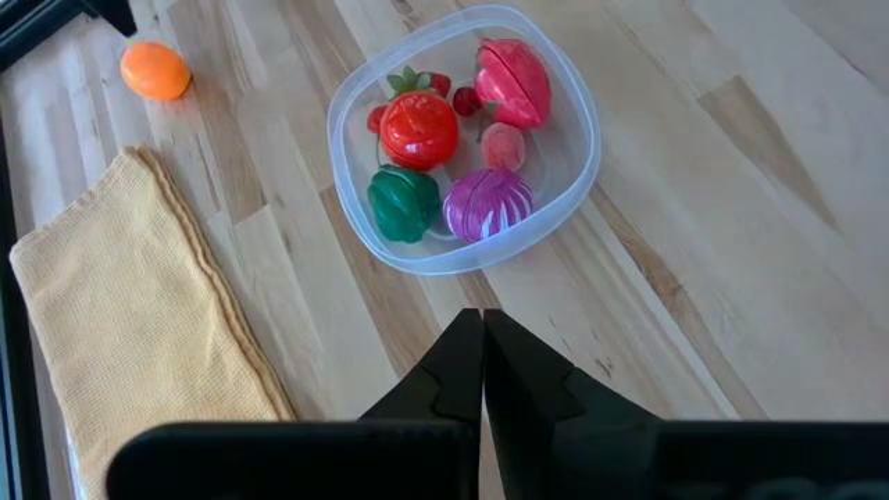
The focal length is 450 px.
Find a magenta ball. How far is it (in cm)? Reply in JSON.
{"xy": [489, 206], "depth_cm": 26.9}
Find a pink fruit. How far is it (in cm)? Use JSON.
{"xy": [502, 138], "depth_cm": 28.8}
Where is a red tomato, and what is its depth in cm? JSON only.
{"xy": [418, 125], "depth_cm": 28.3}
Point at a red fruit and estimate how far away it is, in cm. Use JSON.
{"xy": [467, 104], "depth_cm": 31.2}
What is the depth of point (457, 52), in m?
0.326
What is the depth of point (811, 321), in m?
0.233
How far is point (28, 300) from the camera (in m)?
0.386
